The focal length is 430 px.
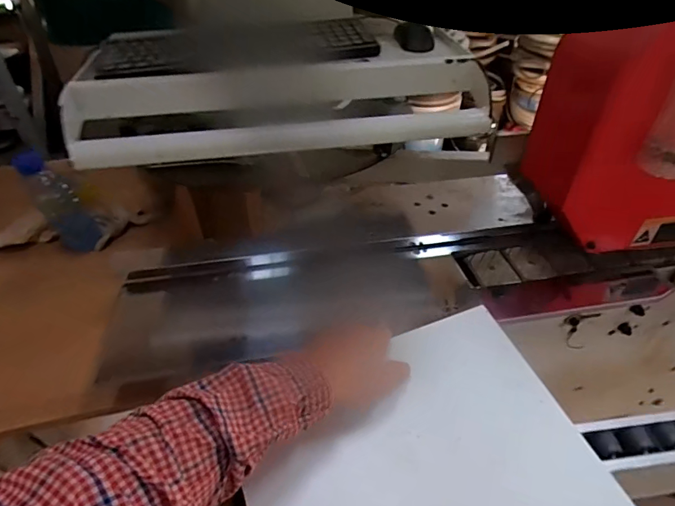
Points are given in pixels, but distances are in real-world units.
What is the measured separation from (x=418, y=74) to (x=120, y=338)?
59.3 cm

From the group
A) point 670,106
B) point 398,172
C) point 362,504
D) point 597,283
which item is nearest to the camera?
point 362,504

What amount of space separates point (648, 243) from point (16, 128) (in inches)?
98.43

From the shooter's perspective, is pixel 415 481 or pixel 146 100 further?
pixel 146 100

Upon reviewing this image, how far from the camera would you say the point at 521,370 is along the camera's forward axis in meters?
0.486

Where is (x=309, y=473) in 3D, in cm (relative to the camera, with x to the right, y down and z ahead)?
(-2.7, 21.4, 42.1)

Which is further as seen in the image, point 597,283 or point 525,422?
point 597,283

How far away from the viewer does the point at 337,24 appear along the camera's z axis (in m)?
0.724

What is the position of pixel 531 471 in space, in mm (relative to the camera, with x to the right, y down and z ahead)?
(187, 211, 419)

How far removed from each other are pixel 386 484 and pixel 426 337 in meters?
0.162

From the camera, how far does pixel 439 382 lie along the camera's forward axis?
47.0 cm

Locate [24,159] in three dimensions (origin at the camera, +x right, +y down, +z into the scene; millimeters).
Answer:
(-546, -164, 757)

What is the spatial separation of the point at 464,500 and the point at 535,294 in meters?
0.426

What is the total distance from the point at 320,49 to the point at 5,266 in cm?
74.8

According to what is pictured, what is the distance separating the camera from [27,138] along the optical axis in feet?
7.188

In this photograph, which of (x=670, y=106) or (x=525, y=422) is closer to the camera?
(x=525, y=422)

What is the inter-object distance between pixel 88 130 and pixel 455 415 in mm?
899

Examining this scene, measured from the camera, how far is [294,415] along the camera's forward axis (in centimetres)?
36.1

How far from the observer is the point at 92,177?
33.25 inches

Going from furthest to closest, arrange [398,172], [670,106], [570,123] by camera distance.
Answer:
[398,172], [570,123], [670,106]

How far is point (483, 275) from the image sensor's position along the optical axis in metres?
0.679

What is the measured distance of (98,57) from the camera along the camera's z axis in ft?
2.085

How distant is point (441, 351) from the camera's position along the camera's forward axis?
491 mm
